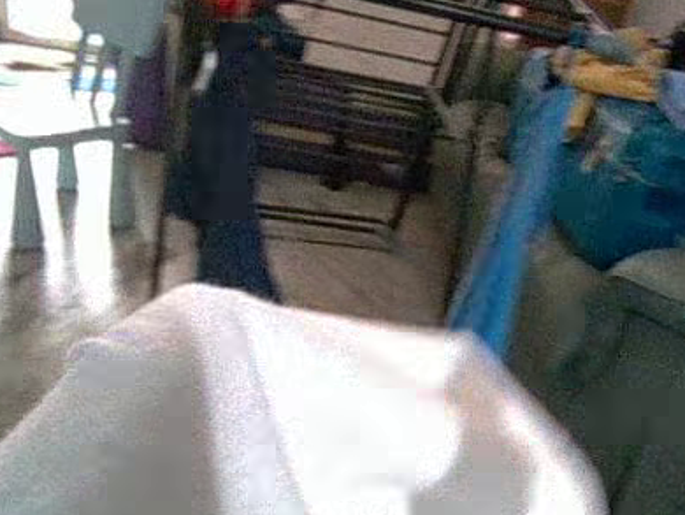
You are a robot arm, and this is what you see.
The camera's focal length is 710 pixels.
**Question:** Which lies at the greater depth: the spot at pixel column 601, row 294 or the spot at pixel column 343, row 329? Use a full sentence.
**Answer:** When the spot at pixel column 601, row 294 and the spot at pixel column 343, row 329 are compared by camera distance, the farther is the spot at pixel column 601, row 294.

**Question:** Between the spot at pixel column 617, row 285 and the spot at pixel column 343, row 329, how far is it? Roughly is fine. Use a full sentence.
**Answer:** As the crow flies, the spot at pixel column 343, row 329 to the spot at pixel column 617, row 285 is 0.89 m.

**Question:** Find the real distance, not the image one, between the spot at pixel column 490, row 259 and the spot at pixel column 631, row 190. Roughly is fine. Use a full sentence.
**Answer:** A string stretched from the spot at pixel column 490, row 259 to the spot at pixel column 631, row 190 would measure 0.35 m.

